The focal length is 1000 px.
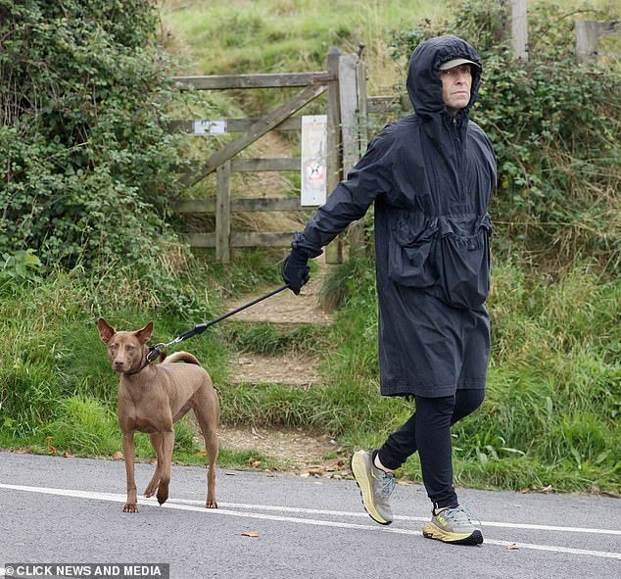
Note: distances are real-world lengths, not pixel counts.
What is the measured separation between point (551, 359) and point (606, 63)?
4.25 meters

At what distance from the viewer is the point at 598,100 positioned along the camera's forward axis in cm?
1032

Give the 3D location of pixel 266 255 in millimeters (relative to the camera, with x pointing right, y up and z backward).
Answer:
(-505, 397, -11586)

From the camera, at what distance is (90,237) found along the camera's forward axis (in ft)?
31.3

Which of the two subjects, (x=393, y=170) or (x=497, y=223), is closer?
(x=393, y=170)

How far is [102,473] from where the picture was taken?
6.66 metres

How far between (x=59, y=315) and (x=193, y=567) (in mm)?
4862

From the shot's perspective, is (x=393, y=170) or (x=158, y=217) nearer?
(x=393, y=170)

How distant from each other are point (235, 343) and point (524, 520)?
437 centimetres

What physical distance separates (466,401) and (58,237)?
5.75 metres

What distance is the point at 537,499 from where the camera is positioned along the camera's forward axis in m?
6.68

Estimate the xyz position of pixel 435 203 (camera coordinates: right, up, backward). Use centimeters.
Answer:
(60, 41, -477)

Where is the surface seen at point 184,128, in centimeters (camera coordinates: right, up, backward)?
(-136, 173, -1080)

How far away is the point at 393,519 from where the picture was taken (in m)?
5.45

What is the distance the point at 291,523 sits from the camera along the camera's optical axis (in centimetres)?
526

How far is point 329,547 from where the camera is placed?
4.75 metres

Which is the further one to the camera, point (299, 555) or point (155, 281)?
point (155, 281)

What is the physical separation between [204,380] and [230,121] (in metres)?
5.73

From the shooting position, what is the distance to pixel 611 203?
998cm

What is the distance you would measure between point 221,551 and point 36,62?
702 centimetres

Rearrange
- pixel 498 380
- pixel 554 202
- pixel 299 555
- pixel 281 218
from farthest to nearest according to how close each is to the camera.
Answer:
pixel 281 218, pixel 554 202, pixel 498 380, pixel 299 555

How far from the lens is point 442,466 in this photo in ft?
15.9

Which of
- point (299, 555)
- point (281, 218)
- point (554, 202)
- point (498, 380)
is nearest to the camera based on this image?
point (299, 555)
